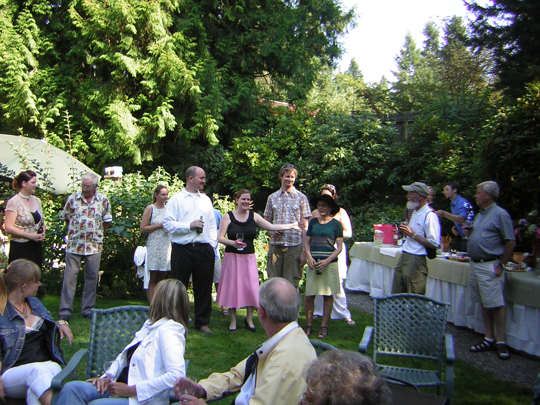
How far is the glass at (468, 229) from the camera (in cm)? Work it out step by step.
Endpoints: (470, 220), (467, 239)
Physical size ≈ 19.3 cm
Size in the image = √((470 - 467)² + (239 - 220)²) = 19 px
Focal length ≈ 560 px
Distance = focal length × physical size / size in the image = 560 × 19.3 / 19 = 568.8 cm
